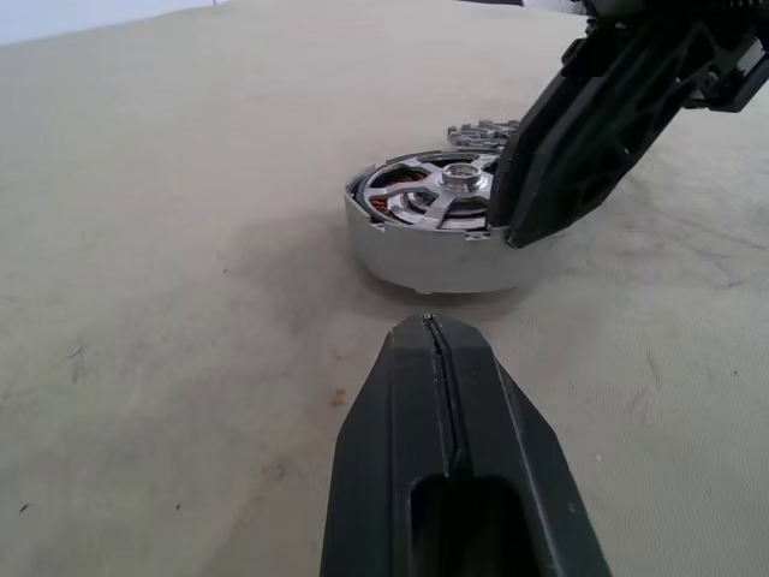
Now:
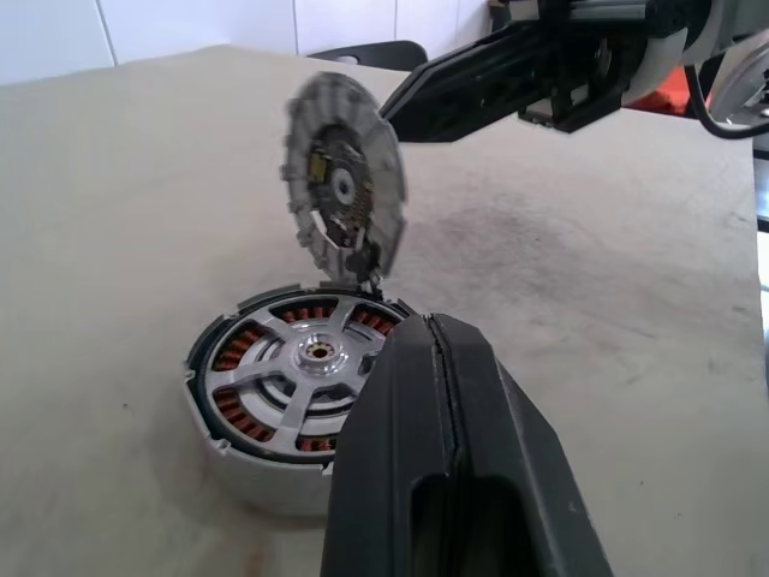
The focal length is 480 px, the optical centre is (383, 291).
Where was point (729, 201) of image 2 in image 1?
out of view
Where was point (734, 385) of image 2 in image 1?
out of view
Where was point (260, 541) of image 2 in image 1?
hidden
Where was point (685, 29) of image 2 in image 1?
out of view
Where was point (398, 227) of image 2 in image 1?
moved
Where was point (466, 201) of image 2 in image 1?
hidden
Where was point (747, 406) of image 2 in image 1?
out of view
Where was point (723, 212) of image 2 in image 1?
out of view
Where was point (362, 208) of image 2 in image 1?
moved
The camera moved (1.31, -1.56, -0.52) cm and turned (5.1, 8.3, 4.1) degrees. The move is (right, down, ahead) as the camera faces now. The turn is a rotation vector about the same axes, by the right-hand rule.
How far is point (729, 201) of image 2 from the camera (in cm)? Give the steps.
Match in image 1: out of view, so can't triangulate
Estimated depth: about 36.6 cm
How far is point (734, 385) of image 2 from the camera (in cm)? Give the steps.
Match in image 1: out of view, so can't triangulate
Estimated depth: about 20.0 cm
